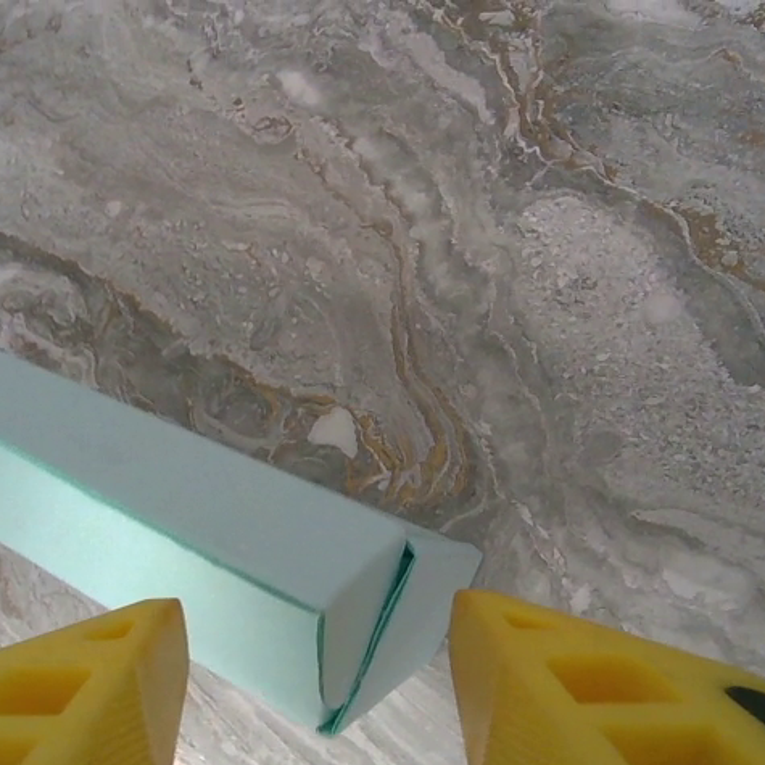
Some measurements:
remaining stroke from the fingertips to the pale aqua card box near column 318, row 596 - 0.022 m
